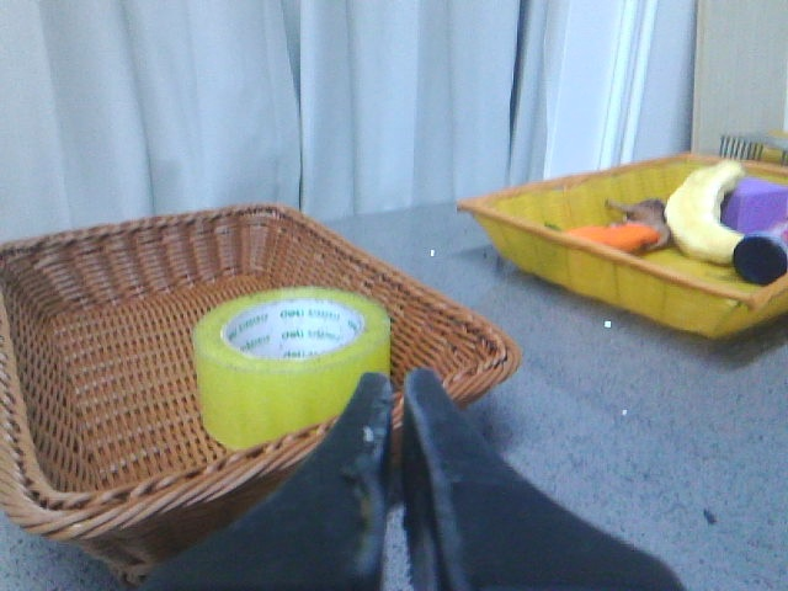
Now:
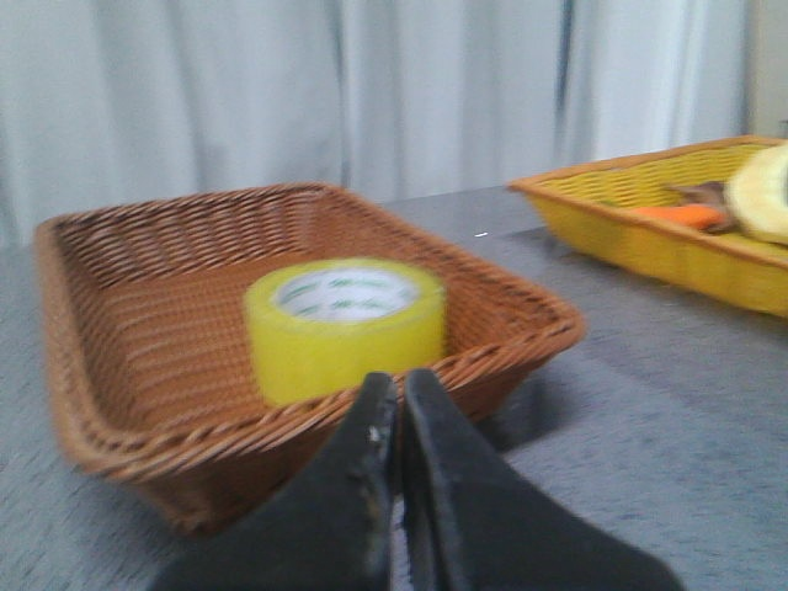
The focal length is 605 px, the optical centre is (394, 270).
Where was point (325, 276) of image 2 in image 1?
[275, 306]
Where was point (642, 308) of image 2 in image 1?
[580, 328]
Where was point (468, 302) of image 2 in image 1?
[413, 333]
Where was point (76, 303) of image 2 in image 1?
[19, 341]
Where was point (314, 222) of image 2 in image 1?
[266, 244]
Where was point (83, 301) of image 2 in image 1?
[26, 336]
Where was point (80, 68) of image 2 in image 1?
[25, 89]
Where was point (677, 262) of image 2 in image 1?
[613, 285]
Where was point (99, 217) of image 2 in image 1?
[45, 243]
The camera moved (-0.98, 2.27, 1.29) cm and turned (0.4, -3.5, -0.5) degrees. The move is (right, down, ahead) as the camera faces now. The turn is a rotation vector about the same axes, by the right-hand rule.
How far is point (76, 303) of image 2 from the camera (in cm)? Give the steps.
Match in image 1: (19, 341)
Lens distortion: small
Corrected for the turn = (19, 341) rotated by (-0.4, 3.5, 0.5) degrees = (67, 340)
Disparity in y = 340 − 303 = 37 px
Pixels from centre = 340 − 270 = 70 px
Depth = (focal length × move down − pixels from centre × move ahead) ÷ disparity = (605 × 2.27 − 70 × 1.29) ÷ 37 = (1373.35 − 90.3) ÷ 37 = 1283.05 ÷ 37 = 34.7 cm
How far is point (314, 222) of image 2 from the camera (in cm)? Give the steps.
Match in image 1: (266, 244)
Lens distortion: small
Corrected for the turn = (266, 244) rotated by (-0.4, 3.5, 0.5) degrees = (304, 248)
Disparity in y = 248 − 222 = 26 px
Pixels from centre = 248 − 270 = -22 px
Depth = (focal length × move down − pixels from centre × move ahead) ÷ disparity = (605 × 2.27 − (-22) × 1.29) ÷ 26 = (1373.35 − (-28.38)) ÷ 26 = 1401.73 ÷ 26 = 53.9 cm
